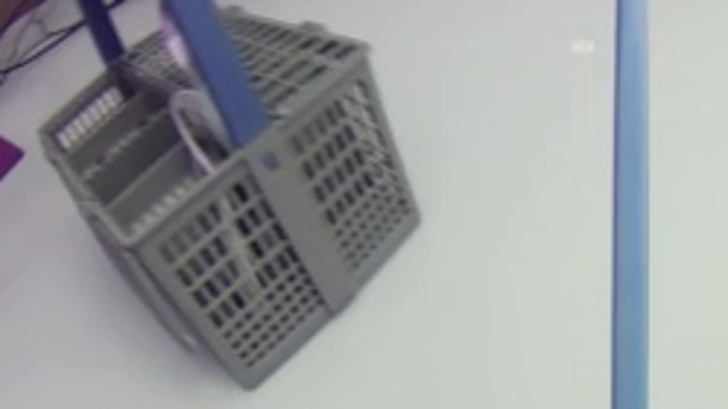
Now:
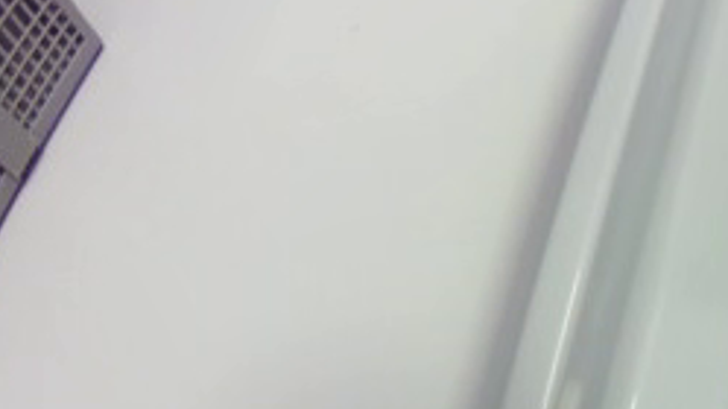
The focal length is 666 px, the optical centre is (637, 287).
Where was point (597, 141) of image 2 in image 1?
out of view
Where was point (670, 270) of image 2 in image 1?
out of view
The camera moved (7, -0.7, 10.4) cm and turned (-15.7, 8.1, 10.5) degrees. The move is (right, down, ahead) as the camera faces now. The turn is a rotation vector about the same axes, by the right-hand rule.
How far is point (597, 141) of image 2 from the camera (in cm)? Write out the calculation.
In image 1: out of view, so can't triangulate
Depth ~ 13.7 cm
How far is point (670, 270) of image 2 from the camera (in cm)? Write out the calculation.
In image 1: out of view, so can't triangulate
Depth ~ 17.6 cm
